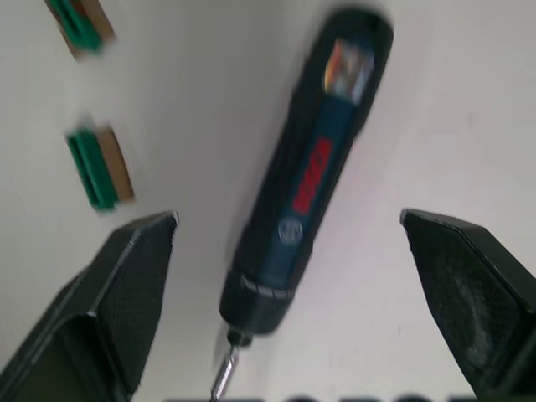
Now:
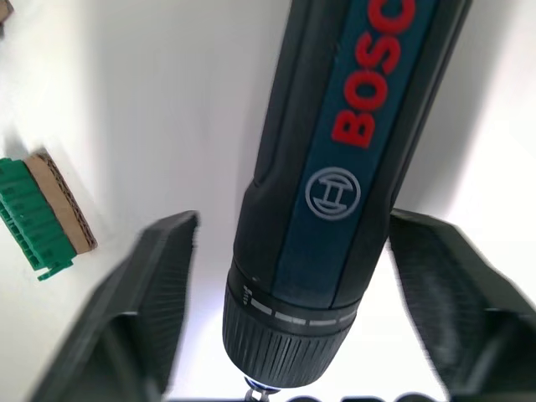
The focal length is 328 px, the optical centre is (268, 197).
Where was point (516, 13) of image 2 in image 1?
[403, 75]
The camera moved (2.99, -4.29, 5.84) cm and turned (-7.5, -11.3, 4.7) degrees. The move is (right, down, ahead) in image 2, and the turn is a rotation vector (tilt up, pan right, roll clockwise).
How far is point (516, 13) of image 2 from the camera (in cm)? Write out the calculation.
Same point in image 1: (403, 75)
Lens distortion: small
Corrected for the turn = (403, 75) rotated by (7.5, 11.3, -4.7) degrees = (484, -10)
Disparity in x = 484 - 516 = -32 px
Pixels from centre = 484 - 268 = 216 px
Depth = (focal length × move right - pixels from centre × move ahead) / disparity = (328 × 2.99 - 216 × 5.84) / (-32) = (980.72 - 1261.44) / (-32) = -280.72 / (-32) = 8.8 cm
